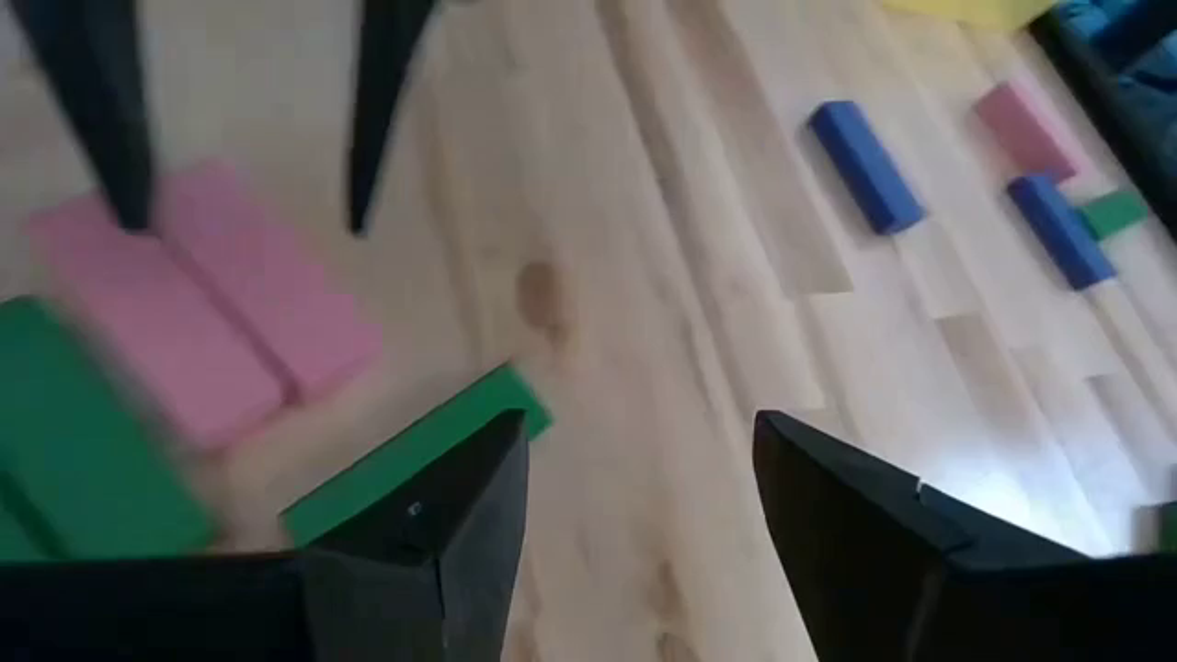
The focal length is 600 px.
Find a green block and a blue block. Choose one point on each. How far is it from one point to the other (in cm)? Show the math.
Green block: pixel (497, 394), depth ≈ 17.8 cm
Blue block: pixel (892, 210), depth ≈ 28.9 cm
Offset in the image plane ≈ 18.9 cm
Depth offset = 28.9 - 17.8 = 11.1 cm
Straight-line distance = √(offset in the image plane² + depth offset²) = √(18.9² + 11.1²) = 21.9 cm
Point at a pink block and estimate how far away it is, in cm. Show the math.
Location: (239, 249)
Edges: (178, 174), (347, 378)
Size in the image = √((347 - 178)² + (378 - 174)²) = 265 px
True size ≈ 7.6 cm
Distance = focal length · true size / size in the image = 600 · 7.6 / 265 = 17.2 cm
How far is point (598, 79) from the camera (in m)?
0.274
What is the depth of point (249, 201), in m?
0.173
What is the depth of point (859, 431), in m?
0.241
